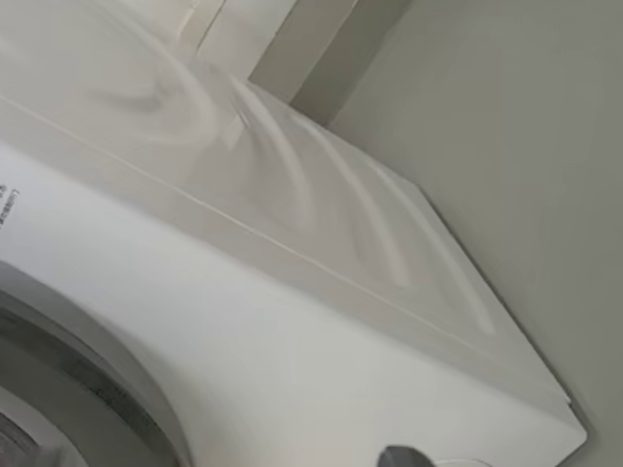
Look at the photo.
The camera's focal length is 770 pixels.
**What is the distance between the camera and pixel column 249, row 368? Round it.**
49 cm.

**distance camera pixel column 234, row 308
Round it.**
46 cm.

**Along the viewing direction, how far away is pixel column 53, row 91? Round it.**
49 cm.

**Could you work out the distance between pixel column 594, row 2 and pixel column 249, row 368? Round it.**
61 cm.

